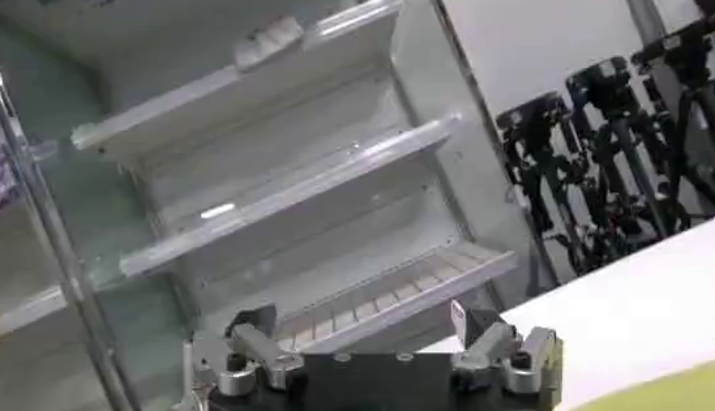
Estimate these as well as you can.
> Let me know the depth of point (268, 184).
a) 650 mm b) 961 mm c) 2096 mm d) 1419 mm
d) 1419 mm
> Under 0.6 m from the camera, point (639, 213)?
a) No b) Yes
a) No
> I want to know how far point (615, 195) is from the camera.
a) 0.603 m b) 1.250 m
b) 1.250 m
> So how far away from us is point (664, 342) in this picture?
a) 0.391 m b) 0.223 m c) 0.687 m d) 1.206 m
a) 0.391 m
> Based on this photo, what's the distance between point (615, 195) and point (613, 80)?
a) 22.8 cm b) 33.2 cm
b) 33.2 cm
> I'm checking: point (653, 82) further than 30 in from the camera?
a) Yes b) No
a) Yes
